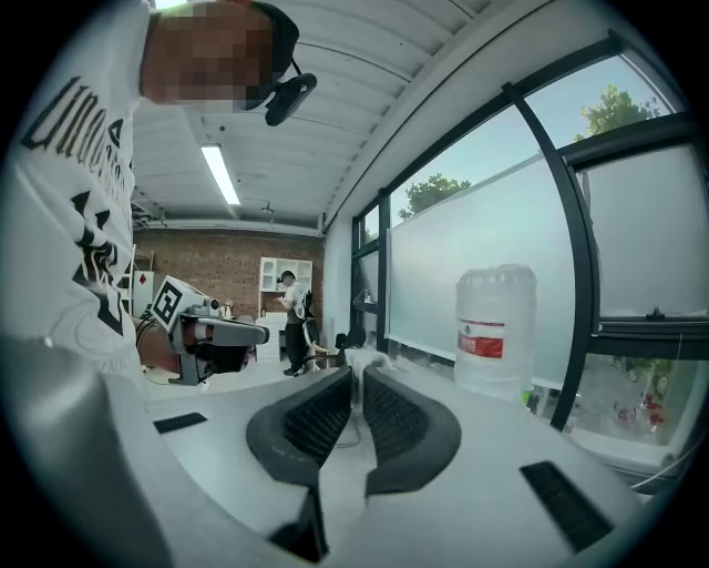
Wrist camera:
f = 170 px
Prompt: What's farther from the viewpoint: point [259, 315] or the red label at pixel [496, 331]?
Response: point [259, 315]

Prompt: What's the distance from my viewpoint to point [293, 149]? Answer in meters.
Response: 1.58

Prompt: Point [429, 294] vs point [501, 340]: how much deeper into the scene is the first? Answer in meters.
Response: 1.01

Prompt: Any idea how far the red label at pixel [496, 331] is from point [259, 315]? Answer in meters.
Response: 3.48

